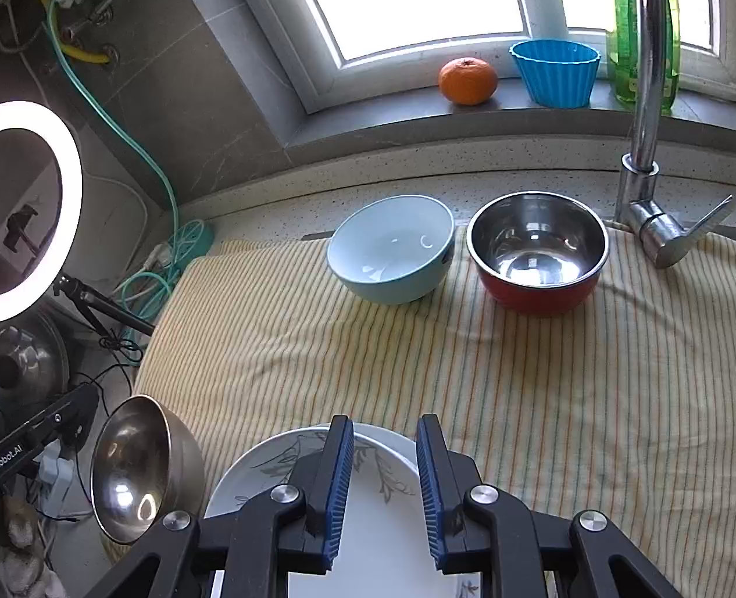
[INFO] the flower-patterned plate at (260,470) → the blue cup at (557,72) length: 47.3 centimetres
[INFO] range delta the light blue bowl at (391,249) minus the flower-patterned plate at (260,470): 9.9 centimetres
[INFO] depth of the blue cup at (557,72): 29.6 centimetres
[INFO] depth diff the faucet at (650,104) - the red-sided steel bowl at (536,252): -10.3 centimetres
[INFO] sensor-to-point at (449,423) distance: 24.0 centimetres
